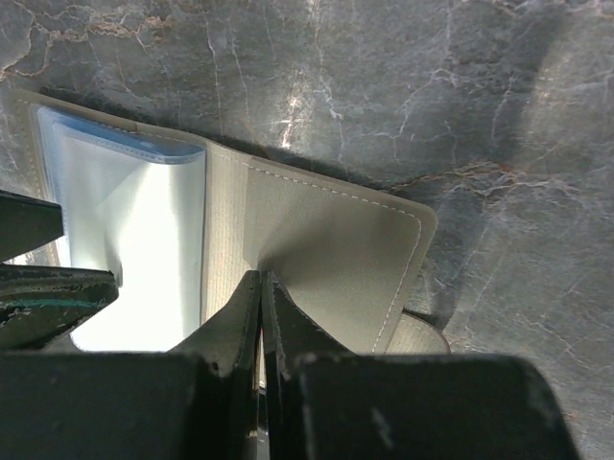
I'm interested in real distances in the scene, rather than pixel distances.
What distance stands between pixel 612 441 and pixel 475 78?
125 mm

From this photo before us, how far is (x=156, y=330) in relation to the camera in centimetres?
17.3

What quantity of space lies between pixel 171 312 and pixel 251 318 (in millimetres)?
82

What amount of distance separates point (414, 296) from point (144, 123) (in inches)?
4.33

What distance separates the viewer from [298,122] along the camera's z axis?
0.12 meters

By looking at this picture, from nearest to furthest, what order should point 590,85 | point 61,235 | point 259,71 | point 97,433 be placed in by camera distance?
point 97,433 < point 590,85 < point 259,71 < point 61,235

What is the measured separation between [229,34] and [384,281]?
0.09m

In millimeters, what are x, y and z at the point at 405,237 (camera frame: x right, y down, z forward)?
(29, 2, 129)

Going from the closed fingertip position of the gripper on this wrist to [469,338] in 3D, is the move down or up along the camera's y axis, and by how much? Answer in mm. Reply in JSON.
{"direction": "down", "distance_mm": 18}

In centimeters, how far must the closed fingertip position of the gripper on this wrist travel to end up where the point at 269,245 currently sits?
1.3

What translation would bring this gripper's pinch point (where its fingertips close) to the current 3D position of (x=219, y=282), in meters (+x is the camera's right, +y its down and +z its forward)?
(-0.019, 0.003, 0.014)

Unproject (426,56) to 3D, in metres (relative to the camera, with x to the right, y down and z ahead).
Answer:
(0.029, -0.043, 0.105)

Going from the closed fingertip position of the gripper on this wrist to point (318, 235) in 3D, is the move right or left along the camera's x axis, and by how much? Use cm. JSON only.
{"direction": "right", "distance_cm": 2.0}

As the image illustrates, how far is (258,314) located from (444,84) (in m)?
0.07

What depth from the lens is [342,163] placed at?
125 millimetres

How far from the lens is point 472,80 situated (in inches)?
4.12

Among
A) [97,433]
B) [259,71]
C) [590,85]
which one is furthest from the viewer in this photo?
[259,71]

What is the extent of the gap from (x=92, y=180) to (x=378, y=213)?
0.341ft

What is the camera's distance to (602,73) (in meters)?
0.10

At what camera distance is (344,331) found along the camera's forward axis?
15.2cm

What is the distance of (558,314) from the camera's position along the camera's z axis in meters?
0.13

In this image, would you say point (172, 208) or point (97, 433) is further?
point (172, 208)

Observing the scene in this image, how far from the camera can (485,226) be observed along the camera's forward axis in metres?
0.12

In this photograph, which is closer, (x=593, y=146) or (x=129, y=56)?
(x=593, y=146)

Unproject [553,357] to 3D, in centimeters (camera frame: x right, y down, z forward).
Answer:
(7.5, 3.9, 13.4)

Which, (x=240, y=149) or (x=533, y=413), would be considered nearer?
(x=533, y=413)

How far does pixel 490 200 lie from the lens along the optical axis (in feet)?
0.39
